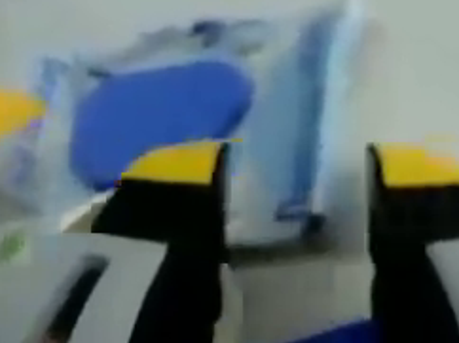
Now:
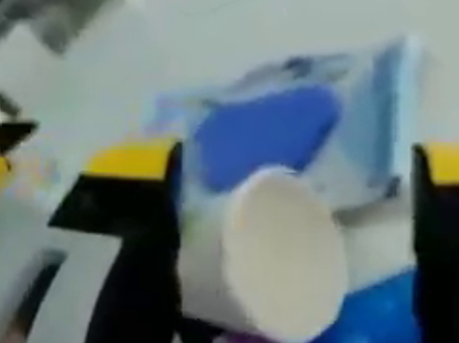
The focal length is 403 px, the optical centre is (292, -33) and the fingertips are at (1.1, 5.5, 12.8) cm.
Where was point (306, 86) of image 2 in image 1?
[209, 59]
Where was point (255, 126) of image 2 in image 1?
[144, 106]
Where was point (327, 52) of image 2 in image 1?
[246, 14]
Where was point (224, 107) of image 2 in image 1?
[114, 78]
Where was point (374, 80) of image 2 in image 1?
[300, 57]
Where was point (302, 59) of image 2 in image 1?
[211, 23]
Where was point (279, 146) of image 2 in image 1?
[172, 135]
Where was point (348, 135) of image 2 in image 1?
[260, 131]
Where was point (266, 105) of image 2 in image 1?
[161, 80]
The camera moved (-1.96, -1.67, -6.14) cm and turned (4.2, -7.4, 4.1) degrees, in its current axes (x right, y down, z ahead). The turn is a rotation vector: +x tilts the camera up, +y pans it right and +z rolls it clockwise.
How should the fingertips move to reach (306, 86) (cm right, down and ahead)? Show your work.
In image 1: (209, 59)
Lens distortion: small
Corrected for the turn = (209, 59) rotated by (-4.2, 7.4, -4.1) degrees = (269, 93)
Shift in x = 269 - 306 = -37 px
Pixels from centre = 269 - 292 = -23 px
Depth = (focal length * move right - pixels from centre * move ahead) / shift = (403 * (-1.96) - (-23) * (-6.14)) / (-37) = (-789.88 - 141.22) / (-37) = -931.1 / (-37) = 25.2 cm
Right of the camera ~ 0.9 cm
Down from the camera ~ 7.6 cm
From the fingertips = (right, down, depth) - fingertips = (0.9, 7.6, 25.2) - (1.1, 5.5, 12.8) = (-0.2, 2.1, 12.4) cm
Is that point where the fingertips would close? no
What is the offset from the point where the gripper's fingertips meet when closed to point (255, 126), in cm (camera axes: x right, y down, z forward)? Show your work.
In image 1: (144, 106)
Lens distortion: too large to triangulate
Estimated depth ~ 24.5 cm
Right of the camera ~ -2.4 cm
Down from the camera ~ 10.2 cm
From the fingertips = (right, down, depth) - fingertips = (-2.4, 10.2, 24.5) - (1.1, 5.5, 12.8) = (-3.5, 4.7, 11.7) cm
Is that point where the fingertips would close? no
